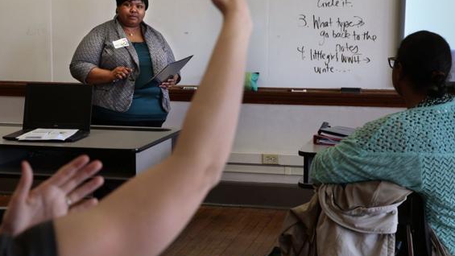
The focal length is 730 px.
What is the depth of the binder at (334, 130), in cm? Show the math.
Opposite edges: (319, 128), (352, 133)
Actual size: about 16.1 cm
Apparent size = sqrt((352 - 319)^2 + (133 - 128)^2) = 33 px
Distance = focal length * actual size / apparent size = 730 * 16.1 / 33 = 356.2 cm
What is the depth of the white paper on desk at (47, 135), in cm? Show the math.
Opposite edges: (16, 138), (79, 130)
Actual size: about 31.7 cm
Apparent size = sqrt((79 - 16)^2 + (138 - 130)^2) = 64 px
Distance = focal length * actual size / apparent size = 730 * 31.7 / 64 = 361.6 cm
